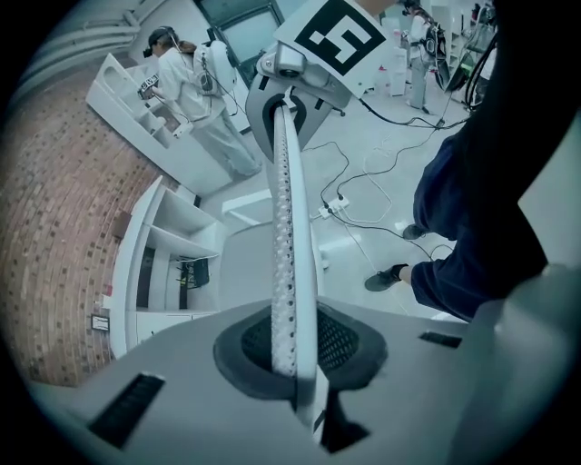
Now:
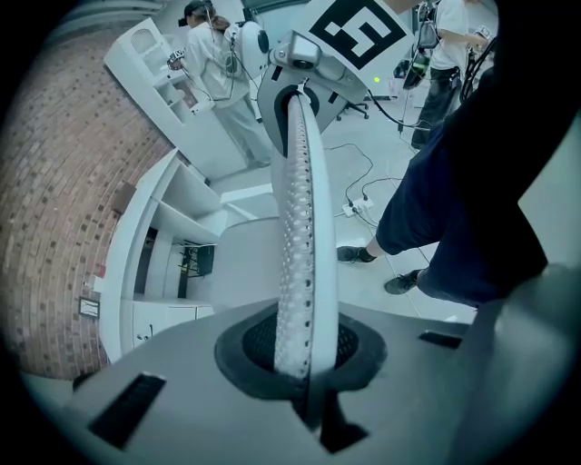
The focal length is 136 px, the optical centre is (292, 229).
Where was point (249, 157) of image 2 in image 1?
[232, 171]
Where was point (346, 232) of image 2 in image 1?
[325, 233]
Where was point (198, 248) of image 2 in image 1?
[193, 262]
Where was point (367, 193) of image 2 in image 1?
[342, 193]
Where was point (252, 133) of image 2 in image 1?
[232, 148]
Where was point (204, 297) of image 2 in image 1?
[204, 306]
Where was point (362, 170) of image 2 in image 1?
[338, 169]
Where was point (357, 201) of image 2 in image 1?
[332, 201]
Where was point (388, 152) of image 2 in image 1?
[364, 147]
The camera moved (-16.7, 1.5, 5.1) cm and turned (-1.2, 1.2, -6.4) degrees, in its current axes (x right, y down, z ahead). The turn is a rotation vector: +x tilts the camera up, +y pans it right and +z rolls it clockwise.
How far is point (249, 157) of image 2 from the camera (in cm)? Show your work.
Match in image 1: (232, 171)
Lens distortion: too large to triangulate
Depth ≈ 143.6 cm
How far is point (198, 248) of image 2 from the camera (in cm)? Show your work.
Match in image 1: (193, 262)
Lens distortion: too large to triangulate
Depth ≈ 111.6 cm
